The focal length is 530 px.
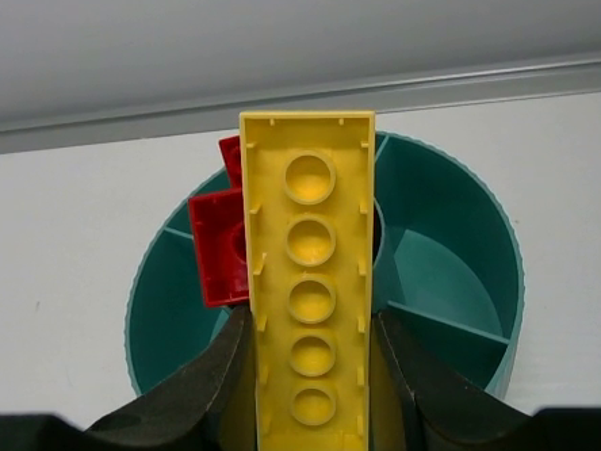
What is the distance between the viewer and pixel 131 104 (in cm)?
48.5

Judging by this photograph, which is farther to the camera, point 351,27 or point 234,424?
point 351,27

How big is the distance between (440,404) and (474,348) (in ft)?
0.301

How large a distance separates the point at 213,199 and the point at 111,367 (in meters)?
0.202

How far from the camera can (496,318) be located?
0.232 meters

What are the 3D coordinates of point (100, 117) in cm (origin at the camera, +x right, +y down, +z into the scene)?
(-17.3, -9.4, 47.5)

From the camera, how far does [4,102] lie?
507mm

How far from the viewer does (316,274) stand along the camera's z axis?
0.132 metres

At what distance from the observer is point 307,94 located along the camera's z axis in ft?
1.386

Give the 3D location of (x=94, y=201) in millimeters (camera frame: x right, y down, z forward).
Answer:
(-150, -17, 395)

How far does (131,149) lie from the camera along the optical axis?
0.418 m

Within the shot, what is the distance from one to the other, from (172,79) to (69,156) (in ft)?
0.346

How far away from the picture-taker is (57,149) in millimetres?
444

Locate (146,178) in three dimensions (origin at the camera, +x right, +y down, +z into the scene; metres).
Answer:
(-0.111, -0.034, 0.394)

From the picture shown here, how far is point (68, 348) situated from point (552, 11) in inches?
15.42

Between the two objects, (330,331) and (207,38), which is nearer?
(330,331)

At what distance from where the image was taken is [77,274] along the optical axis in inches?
14.08

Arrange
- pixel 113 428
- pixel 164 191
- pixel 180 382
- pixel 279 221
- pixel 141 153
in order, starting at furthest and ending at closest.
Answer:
1. pixel 141 153
2. pixel 164 191
3. pixel 279 221
4. pixel 180 382
5. pixel 113 428

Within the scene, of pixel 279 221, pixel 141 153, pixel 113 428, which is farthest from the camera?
pixel 141 153

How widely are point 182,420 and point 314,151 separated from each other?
7.0 cm

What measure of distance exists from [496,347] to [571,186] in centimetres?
17.5

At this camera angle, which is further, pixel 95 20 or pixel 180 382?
pixel 95 20

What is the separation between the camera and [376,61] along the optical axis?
419 millimetres
